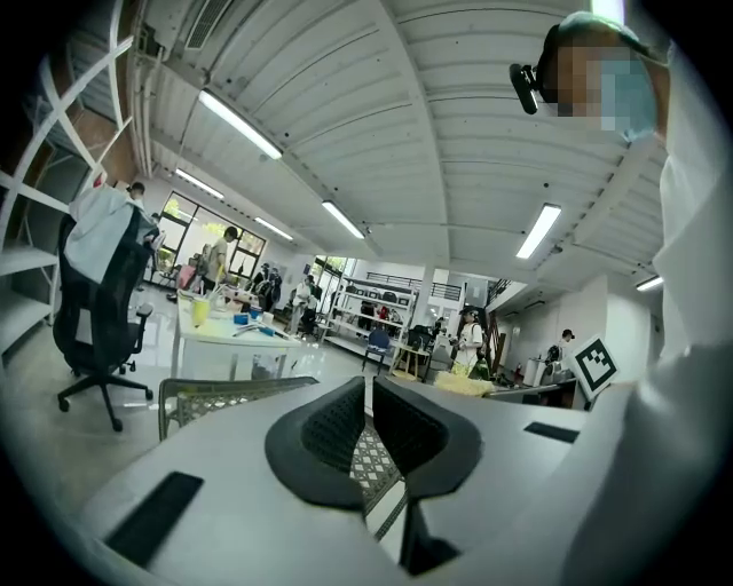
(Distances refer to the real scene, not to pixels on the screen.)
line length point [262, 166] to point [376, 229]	8.3 feet.
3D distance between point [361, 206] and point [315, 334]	10.9 feet.
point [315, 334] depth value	14.5 feet.
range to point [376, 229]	12.0 feet.
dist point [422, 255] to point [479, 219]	6.4 feet.
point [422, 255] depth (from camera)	13.7 feet.
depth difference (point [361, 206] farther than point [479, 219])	2.4 feet.
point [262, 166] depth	7.5 feet.
